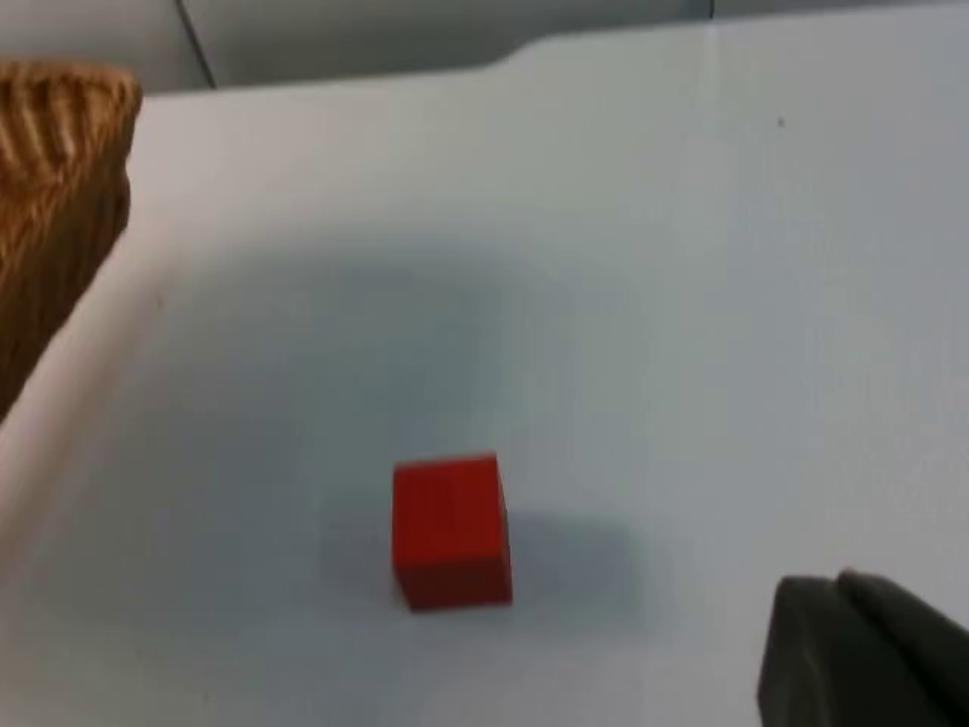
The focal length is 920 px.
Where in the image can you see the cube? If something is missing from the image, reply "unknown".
(450, 530)

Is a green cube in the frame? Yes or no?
no

